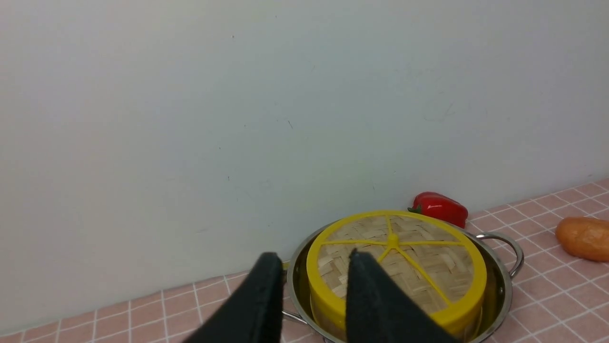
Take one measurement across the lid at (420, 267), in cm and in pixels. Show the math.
Physical size ≈ 21.4 cm
Endpoints: (307, 257), (486, 274)
Size in the image = √((486 - 307)² + (274 - 257)²) = 180 px
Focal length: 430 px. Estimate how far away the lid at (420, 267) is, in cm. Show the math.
Depth = focal length · physical size / size in the image = 430 · 21.4 / 180 = 51.1 cm
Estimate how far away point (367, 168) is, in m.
0.69
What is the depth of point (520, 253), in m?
0.53
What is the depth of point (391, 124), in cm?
66.3
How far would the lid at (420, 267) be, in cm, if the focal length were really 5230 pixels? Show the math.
Depth = focal length · physical size / size in the image = 5230 · 21.4 / 180 = 621.8 cm
